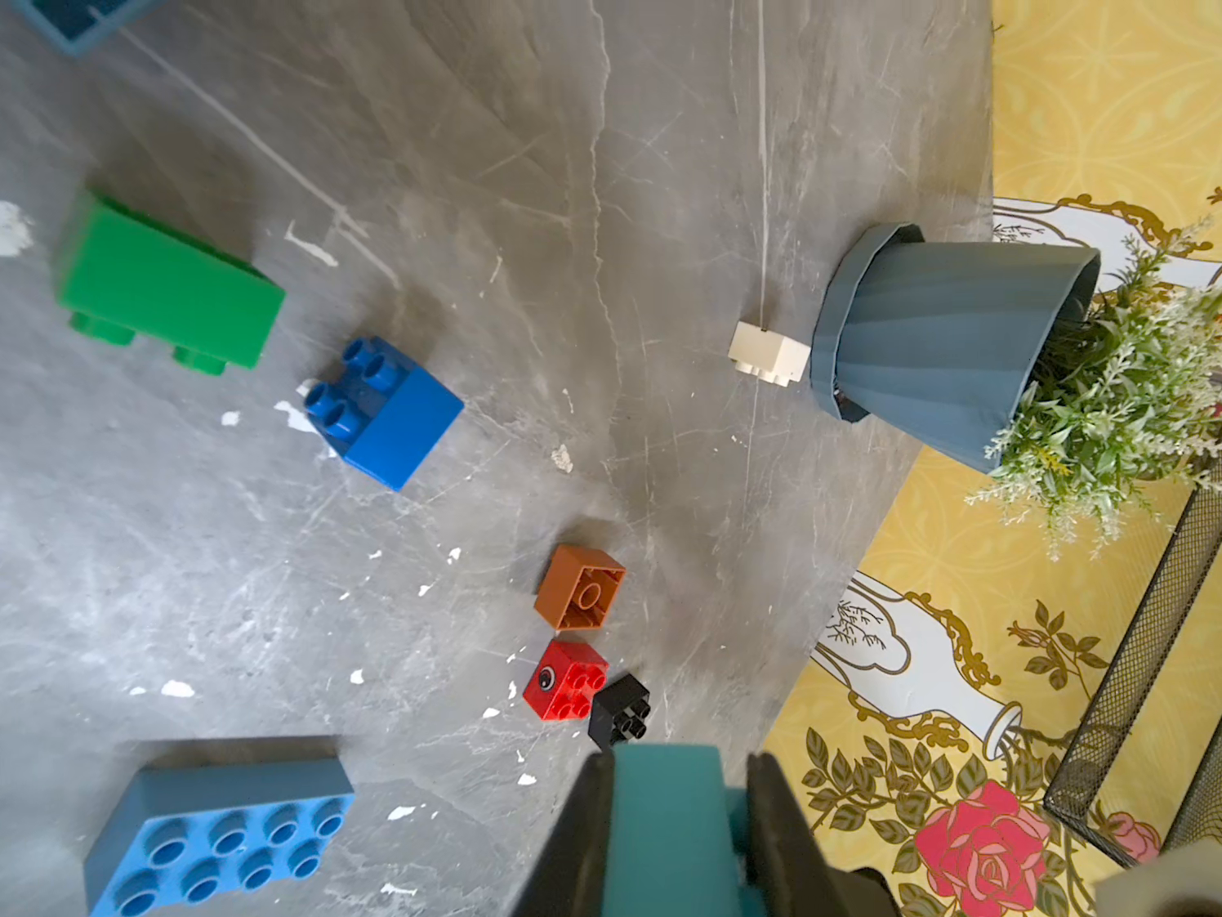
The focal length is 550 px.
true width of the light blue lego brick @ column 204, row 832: 4.0 centimeters
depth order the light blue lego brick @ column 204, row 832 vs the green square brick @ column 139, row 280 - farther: The light blue lego brick
